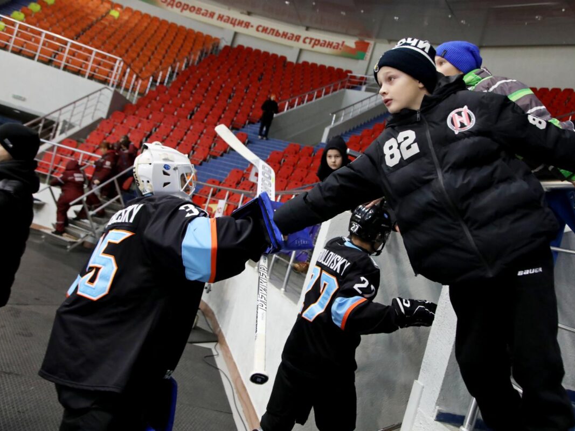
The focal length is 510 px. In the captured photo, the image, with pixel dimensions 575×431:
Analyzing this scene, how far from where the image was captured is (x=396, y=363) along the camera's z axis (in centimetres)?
280

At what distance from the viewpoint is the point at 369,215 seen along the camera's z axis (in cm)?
265

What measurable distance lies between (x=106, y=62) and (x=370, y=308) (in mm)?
14297

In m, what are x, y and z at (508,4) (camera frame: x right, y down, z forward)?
(5.22, -4.98, 11.94)

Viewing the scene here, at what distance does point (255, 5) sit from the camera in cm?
1801

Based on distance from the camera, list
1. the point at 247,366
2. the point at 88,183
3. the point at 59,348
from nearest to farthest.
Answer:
the point at 59,348 → the point at 247,366 → the point at 88,183

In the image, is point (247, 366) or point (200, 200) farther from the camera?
point (200, 200)

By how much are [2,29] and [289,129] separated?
829 cm

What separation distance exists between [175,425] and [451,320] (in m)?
2.35

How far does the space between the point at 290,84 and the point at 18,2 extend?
9715 mm

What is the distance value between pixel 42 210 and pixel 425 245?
33.4 feet

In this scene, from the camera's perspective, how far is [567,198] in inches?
66.8

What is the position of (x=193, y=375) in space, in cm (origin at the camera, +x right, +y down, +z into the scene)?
(-83, 140, 451)

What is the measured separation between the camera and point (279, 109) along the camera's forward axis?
15599mm

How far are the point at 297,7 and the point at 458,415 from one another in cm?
1673

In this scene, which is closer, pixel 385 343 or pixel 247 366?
pixel 385 343

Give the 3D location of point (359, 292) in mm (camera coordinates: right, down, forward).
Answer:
(352, 377, 2481)

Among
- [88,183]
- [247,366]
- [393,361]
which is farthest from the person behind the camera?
[88,183]

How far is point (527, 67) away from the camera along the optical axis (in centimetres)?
1438

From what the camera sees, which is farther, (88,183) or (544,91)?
(544,91)

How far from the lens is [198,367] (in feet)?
15.6

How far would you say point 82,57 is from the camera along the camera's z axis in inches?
571

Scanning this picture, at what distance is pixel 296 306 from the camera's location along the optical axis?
3570 mm
